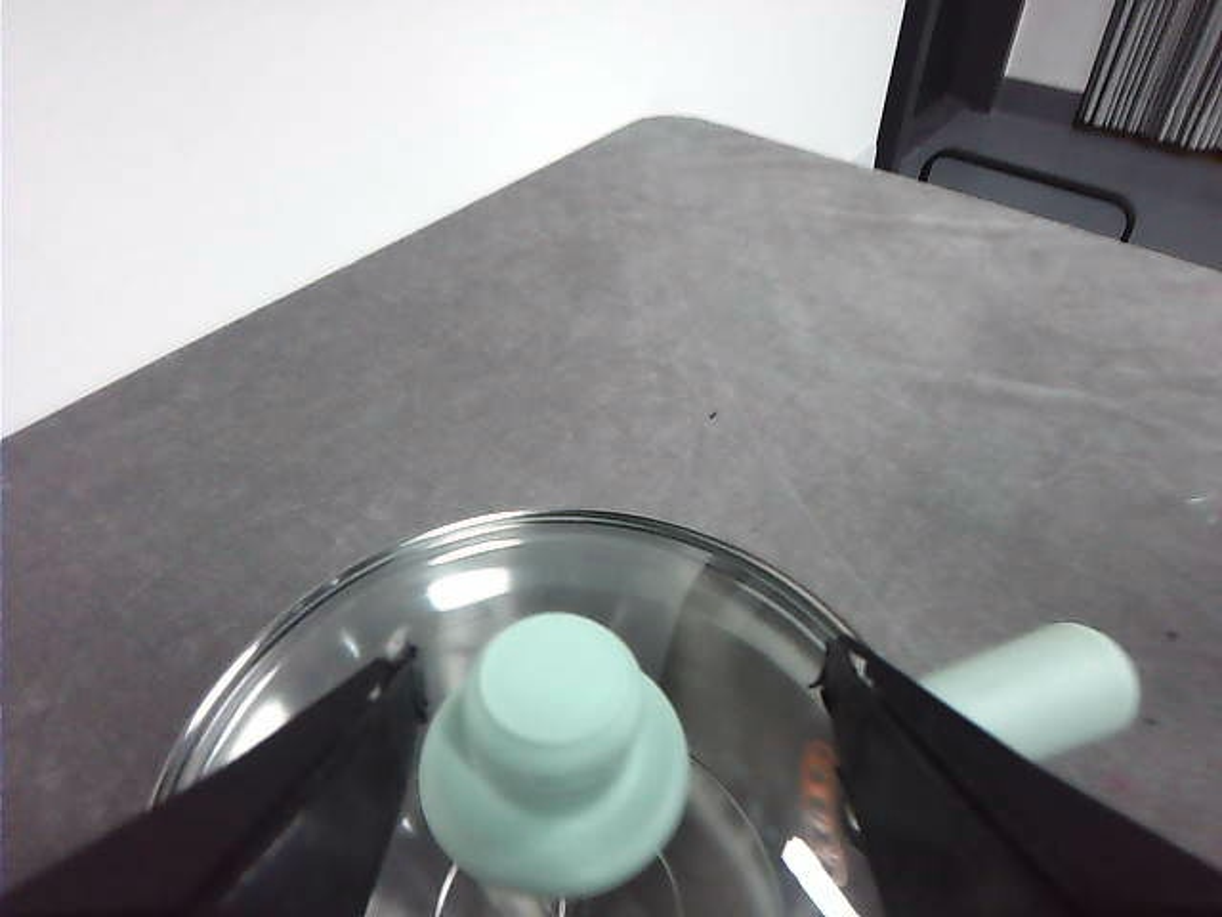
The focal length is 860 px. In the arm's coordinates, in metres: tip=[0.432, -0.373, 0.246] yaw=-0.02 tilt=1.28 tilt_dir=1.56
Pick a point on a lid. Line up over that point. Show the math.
Lid: at (728, 635)
Where the gripper would land: (639, 832)
Gap right in the picture ≈ 0.022 m
Gap up in the picture ≈ 0.062 m
Picture right, in the arm's axes = (cos(yaw), sin(yaw)) = (cos(-0.02), sin(-0.02)) = (1.000, -0.020)
Picture up, in the arm's axes = (-sin(yaw), cos(yaw)) = (0.020, 1.000)
Move = gap right × picture right + gap up × picture up = 0.022 × (1.000, -0.020) + 0.062 × (0.020, 1.000) = (0.023, 0.062) m
Target = tip + move = (0.432, -0.373) + (0.023, 0.062) = (0.455, -0.311) m
Length of the move = √(0.023² + 0.062²) = 0.066 m
Already lined up (within 0.02 m)? 0.066 ≥ 0.02, so no
